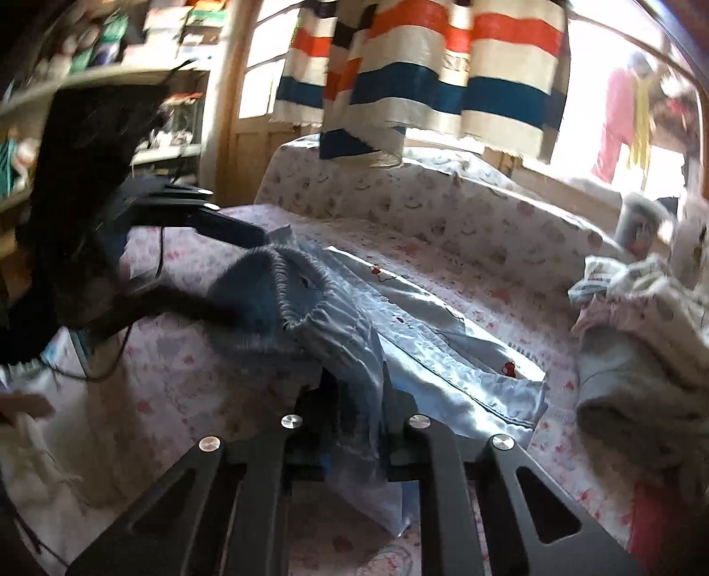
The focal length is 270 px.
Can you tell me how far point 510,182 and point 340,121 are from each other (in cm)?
35.1

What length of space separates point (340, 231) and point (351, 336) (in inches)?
16.26

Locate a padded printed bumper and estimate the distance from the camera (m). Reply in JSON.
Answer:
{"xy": [443, 209], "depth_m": 0.464}

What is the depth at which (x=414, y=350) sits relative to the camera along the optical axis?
0.20m

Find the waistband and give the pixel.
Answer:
(284,284)

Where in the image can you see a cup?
(633,221)

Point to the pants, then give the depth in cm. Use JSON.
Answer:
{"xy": [443, 354], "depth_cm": 20.8}

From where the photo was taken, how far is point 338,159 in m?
0.51

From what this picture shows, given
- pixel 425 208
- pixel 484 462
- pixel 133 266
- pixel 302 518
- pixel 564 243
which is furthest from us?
pixel 425 208

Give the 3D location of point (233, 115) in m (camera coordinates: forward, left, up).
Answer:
(1.077, 0.625, 0.945)

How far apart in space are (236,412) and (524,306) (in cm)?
39.1

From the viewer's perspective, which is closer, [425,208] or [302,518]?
[302,518]

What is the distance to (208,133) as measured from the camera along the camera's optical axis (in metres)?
1.03

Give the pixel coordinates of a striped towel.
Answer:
[422,66]

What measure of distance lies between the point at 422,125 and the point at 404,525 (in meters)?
0.48

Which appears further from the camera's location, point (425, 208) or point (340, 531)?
point (425, 208)

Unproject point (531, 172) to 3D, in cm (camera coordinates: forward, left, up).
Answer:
(45.4, -38.2, 27.3)

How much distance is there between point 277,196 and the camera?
0.74m

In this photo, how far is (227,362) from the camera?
197 mm

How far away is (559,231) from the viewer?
13.28 inches

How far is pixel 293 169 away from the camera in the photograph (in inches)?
26.56

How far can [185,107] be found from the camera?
36.05 inches
